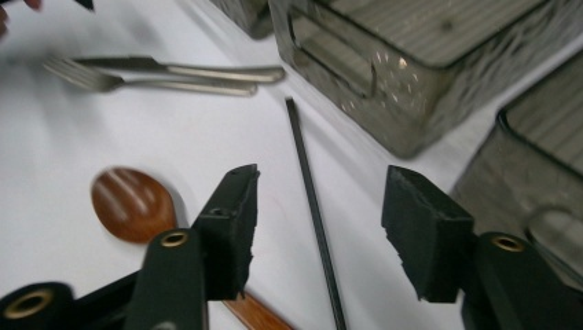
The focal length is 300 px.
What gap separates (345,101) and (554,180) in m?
0.13

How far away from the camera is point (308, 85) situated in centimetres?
24.0

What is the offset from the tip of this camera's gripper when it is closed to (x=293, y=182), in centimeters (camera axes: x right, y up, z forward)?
(-0.7, -0.5, 8.4)

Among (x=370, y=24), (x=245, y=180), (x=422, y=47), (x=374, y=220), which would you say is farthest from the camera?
(x=370, y=24)

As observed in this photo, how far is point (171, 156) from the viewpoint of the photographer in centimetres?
22.2

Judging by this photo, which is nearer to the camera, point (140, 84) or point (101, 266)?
point (101, 266)

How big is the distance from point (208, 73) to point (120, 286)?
0.22m

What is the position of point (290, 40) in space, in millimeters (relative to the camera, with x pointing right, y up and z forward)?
(0, 94, 224)

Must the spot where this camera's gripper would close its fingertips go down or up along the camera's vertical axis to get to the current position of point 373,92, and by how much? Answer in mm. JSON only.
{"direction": "up", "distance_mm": 49}

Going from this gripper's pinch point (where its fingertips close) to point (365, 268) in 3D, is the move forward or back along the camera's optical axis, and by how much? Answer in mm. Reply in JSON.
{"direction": "forward", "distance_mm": 49}

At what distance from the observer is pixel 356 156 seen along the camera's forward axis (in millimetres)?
200

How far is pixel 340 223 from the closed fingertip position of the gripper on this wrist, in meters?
0.07

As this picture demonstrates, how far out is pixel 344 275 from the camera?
0.16m

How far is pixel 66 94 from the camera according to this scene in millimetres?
280

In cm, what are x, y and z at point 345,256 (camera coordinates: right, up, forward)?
(3.0, -5.1, 16.6)

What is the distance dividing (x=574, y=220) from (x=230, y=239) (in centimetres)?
12.2

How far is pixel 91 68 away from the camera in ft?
0.96

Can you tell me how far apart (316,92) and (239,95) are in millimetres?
63

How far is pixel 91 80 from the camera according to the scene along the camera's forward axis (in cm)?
28.1

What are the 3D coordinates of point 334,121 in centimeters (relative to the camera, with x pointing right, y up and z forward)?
(3.2, 3.1, 21.7)

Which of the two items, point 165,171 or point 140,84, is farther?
point 140,84

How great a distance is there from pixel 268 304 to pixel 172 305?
120mm

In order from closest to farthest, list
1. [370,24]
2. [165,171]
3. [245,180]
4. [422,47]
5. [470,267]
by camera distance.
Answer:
1. [470,267]
2. [245,180]
3. [165,171]
4. [422,47]
5. [370,24]

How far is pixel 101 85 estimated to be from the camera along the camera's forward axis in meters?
0.28

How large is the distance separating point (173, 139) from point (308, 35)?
0.13 m

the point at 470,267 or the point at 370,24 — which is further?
the point at 370,24

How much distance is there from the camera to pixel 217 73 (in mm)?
257
